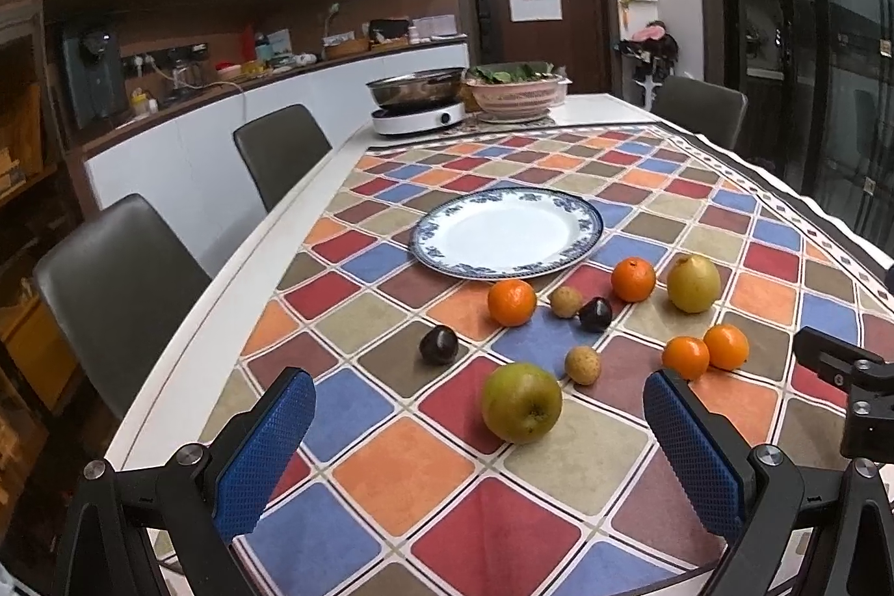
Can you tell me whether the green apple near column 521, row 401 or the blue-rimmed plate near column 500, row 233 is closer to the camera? The green apple, I think.
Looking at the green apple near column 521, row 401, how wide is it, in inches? About 1.8 inches.
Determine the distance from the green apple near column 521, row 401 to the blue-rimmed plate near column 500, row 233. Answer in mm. Roughly 270 millimeters.
